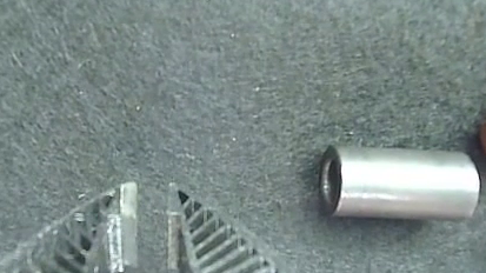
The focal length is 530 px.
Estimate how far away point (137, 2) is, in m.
0.128
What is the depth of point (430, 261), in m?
0.138
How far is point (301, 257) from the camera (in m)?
0.136
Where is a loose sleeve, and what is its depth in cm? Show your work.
Position in the image: (401, 184)
Edges: (398, 218), (401, 148)
Apparent size = √((401 − 398)² + (218 − 148)²) = 70 px
Physical size ≈ 1.6 cm
Distance from the camera = focal length × physical size ÷ apparent size = 530 × 1.6 ÷ 70 = 12.1 cm
